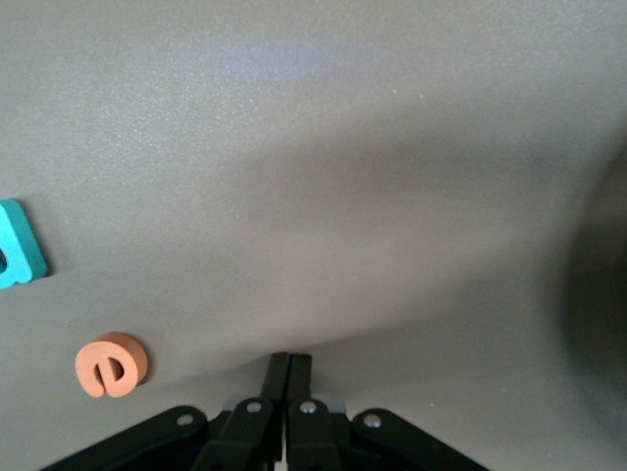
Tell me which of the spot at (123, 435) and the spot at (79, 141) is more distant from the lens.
spot at (79, 141)

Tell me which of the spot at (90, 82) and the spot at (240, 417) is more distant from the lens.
spot at (90, 82)

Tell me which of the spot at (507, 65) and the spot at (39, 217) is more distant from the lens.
spot at (39, 217)

